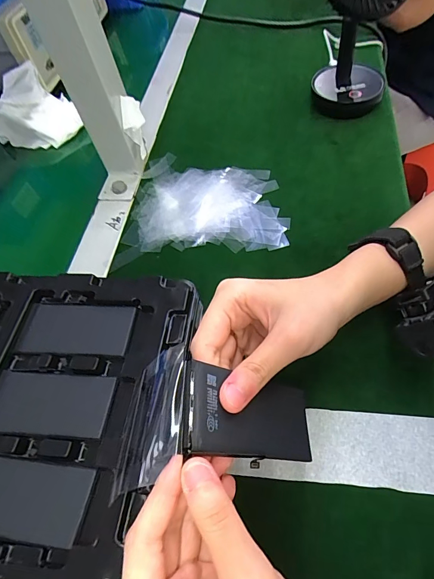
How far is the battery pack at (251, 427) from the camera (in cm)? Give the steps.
Edges: (189, 415), (306, 415)
True size ≈ 6.5 cm
Size in pixels = 306 − 189 = 117 px
Focal length ≈ 350 px
Depth = focal length × true size ÷ size in pixels = 350 × 6.5 ÷ 117 = 19.4 cm
